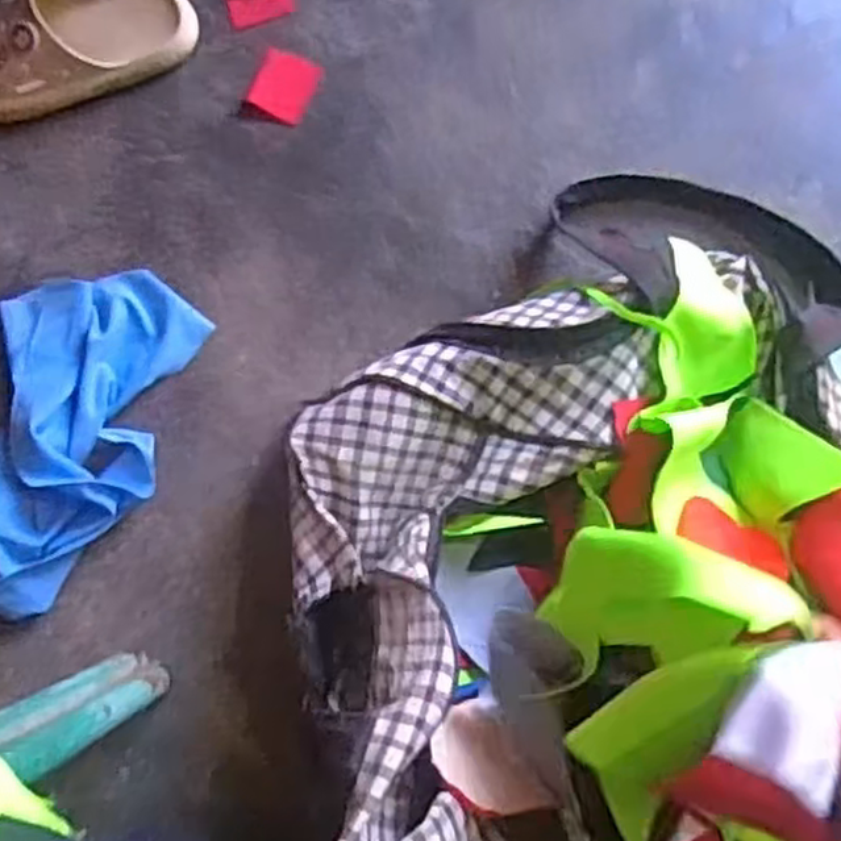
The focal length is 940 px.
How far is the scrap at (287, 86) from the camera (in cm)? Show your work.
Edges: (299, 54), (267, 118)
Real span ≈ 6.1 cm
Span in the image = √((299 − 267)² + (118 − 54)²) = 72 px
Distance = focal length × real span / span in the image = 940 × 6.1 / 72 = 79.6 cm
